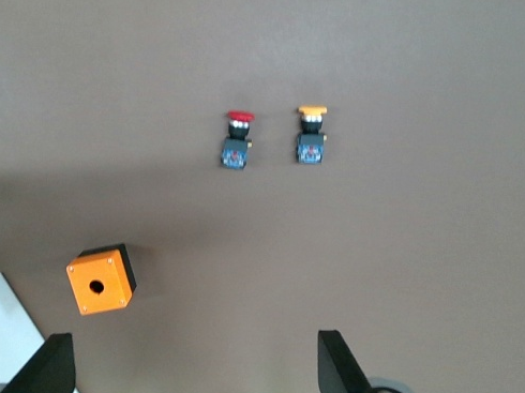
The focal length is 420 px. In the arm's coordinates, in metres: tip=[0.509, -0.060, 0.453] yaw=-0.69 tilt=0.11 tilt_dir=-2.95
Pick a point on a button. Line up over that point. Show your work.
Button: pixel (239, 133)
Spot straight below the gripper: (234, 169)
Error right in the picture ≈ 0.008 m
Error up in the picture ≈ 0.050 m
Picture right, in the arm's axes = (cos(yaw), sin(yaw)) = (cos(-0.69), sin(-0.69)) = (0.771, -0.637)
Picture up, in the arm's axes = (-sin(yaw), cos(yaw)) = (0.637, 0.771)
Move = error right × picture right + error up × picture up = 0.008 × (0.771, -0.637) + 0.050 × (0.637, 0.771) = (0.038, 0.033) m
Target = tip + move = (0.509, -0.060) + (0.038, 0.033) = (0.547, -0.027) m
Distance to move = √(0.038² + 0.033²) = 0.050 m
Lined up already (within 0.02 m)? 0.050 ≥ 0.02, so no
